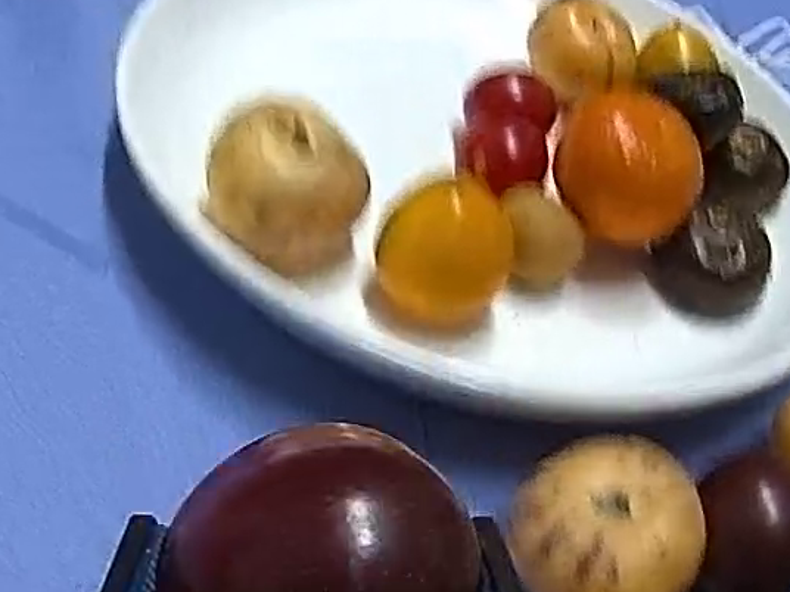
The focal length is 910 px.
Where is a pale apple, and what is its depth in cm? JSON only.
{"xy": [286, 184], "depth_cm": 23.4}
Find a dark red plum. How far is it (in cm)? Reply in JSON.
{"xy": [319, 572], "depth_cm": 9.4}
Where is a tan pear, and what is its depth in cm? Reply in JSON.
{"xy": [606, 527], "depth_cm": 18.8}
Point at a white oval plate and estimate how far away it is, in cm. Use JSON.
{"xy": [311, 16], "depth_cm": 34.8}
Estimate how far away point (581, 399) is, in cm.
20.2
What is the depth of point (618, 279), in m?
0.275
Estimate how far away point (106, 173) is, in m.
0.291
